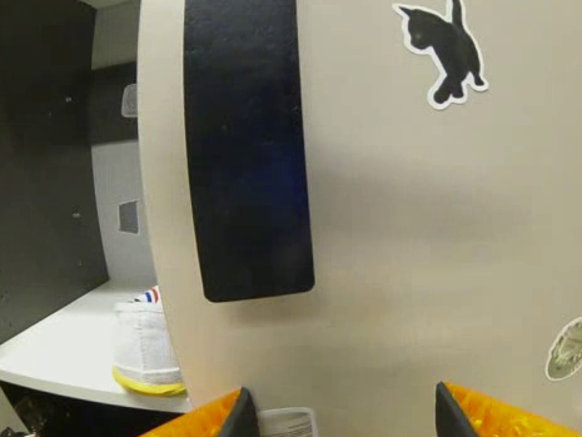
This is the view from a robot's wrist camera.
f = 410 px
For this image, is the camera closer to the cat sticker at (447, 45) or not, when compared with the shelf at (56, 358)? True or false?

True.

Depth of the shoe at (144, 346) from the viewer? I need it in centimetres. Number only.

22.9

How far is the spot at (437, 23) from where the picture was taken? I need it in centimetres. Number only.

14.0

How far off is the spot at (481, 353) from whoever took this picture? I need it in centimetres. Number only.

17.0

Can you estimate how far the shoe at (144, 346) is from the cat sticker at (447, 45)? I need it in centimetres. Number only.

25.0

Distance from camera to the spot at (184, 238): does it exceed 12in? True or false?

False.

